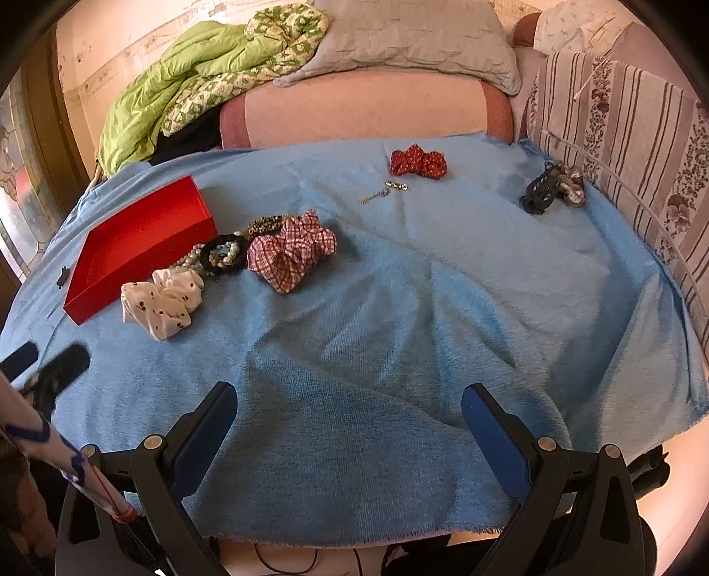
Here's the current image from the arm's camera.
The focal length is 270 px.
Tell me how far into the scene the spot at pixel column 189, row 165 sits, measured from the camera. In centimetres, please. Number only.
53.5
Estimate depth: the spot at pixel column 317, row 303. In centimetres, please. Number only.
21.9
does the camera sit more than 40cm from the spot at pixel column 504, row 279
No.
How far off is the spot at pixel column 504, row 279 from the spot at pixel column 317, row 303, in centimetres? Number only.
17.3
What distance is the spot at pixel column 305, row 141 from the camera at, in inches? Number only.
23.3
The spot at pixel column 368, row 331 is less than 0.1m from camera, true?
No.
